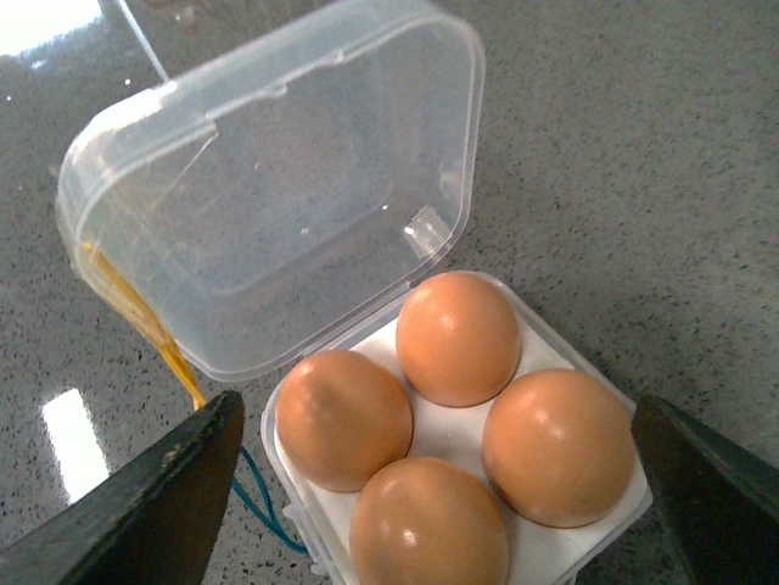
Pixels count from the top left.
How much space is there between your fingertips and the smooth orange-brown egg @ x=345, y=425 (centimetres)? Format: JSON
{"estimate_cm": 4.7}
